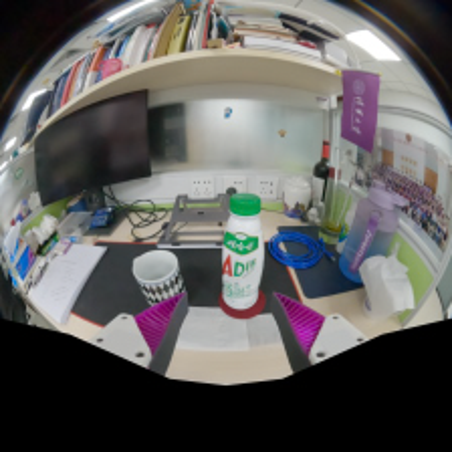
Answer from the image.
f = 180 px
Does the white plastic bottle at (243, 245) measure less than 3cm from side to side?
no
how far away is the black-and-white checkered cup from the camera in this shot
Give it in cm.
Depth: 30.8cm.
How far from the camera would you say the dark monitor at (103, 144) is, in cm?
Close to 44.6cm.
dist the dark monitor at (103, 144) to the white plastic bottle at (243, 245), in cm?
Roughly 58.4cm in a straight line.
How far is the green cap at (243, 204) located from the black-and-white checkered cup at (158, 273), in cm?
Somewhere around 21.1cm.
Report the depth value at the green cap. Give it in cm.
That's 21.7cm.
